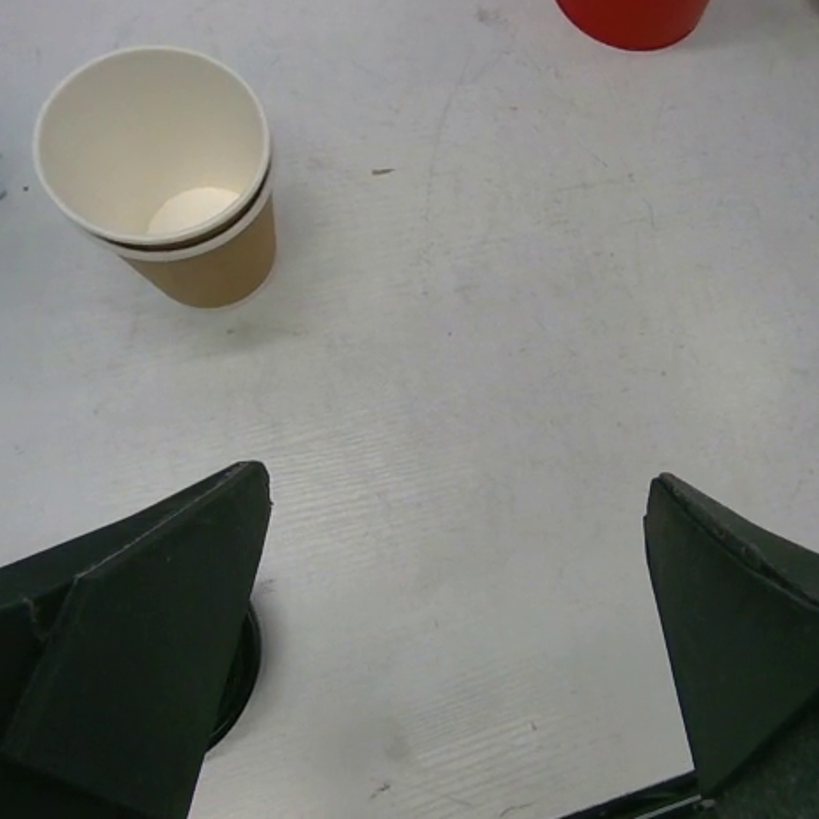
The red cup at pixel [627, 9] is to the right of the end effector, true? Reply YES or NO.
YES
find the forward offset of the red cup at pixel [627, 9] from the fingertips along the gripper's pointing direction
(Unit: inches) Roughly is fine.
Around 14 inches to go.
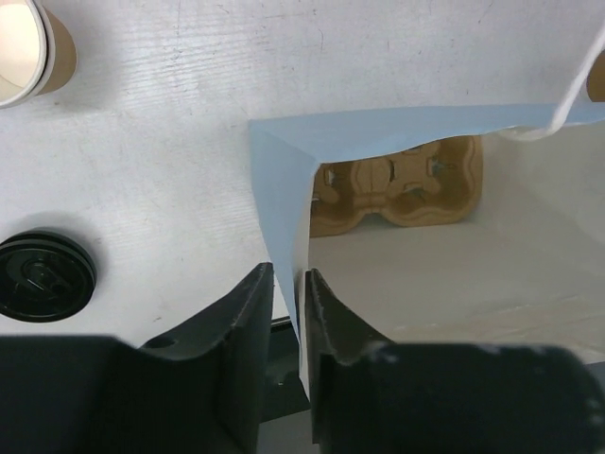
The brown cup carrier at pixel [425, 184] is to the right of the end effector, true? Reply YES or NO.
YES
find the forward offset of the brown cup carrier at pixel [425, 184] from the fingertips along the gripper's pointing direction
(Unit: inches) Roughly is fine.
Around 7 inches to go.
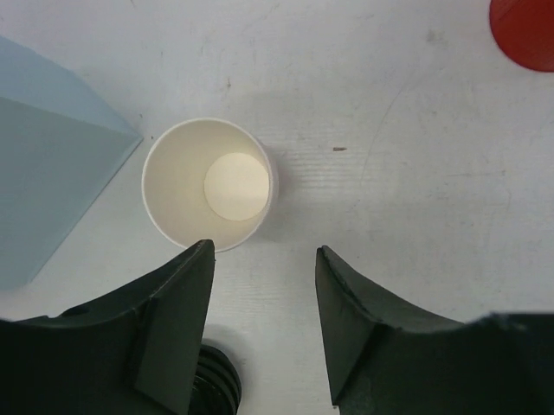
The red cup at pixel [522, 23] is to the right of the end effector, true? Reply YES or NO.
YES
find the forward offset of the red cup at pixel [522, 23] from the fingertips along the gripper's pointing direction
(Unit: inches) Roughly is fine.
Around 8 inches to go.
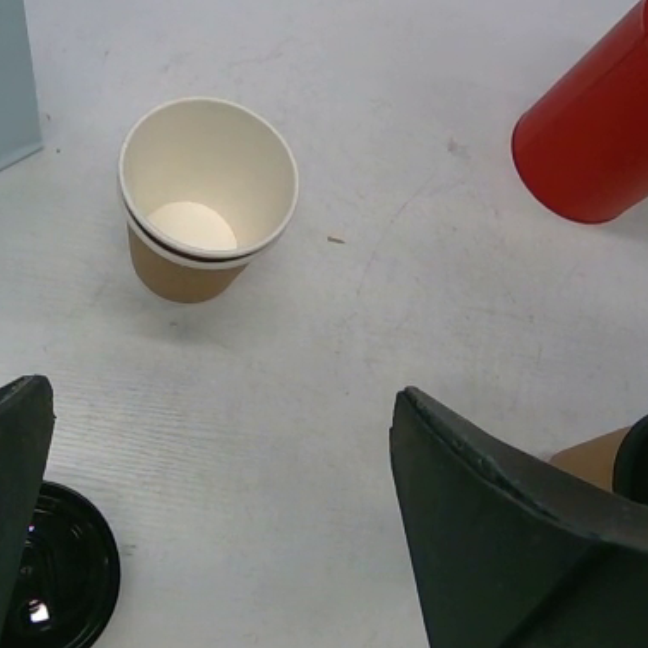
The red cup at pixel [647, 105] is to the right of the end effector, true? Reply YES or NO.
YES
find the forward offset of the red cup at pixel [647, 105] from the fingertips along the gripper's pointing direction
(Unit: inches) Roughly is fine.
Around 11 inches to go.
